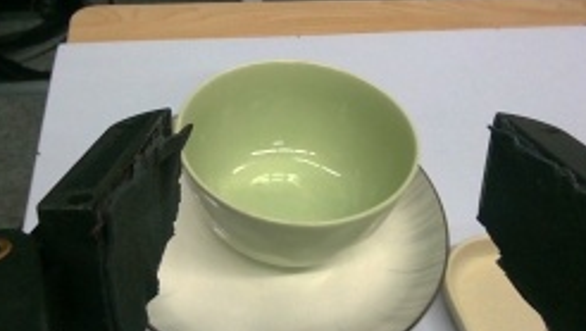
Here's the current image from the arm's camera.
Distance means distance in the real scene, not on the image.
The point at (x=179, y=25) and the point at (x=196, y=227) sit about 25.9 cm from each other.
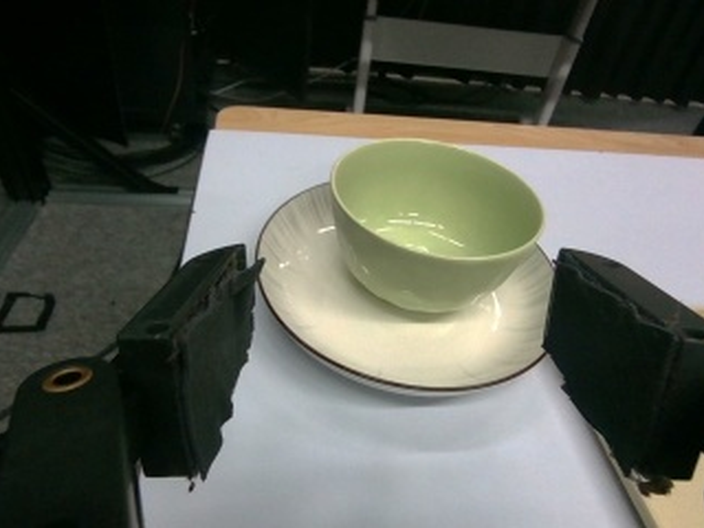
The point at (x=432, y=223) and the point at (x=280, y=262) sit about 10.8 cm from each other.
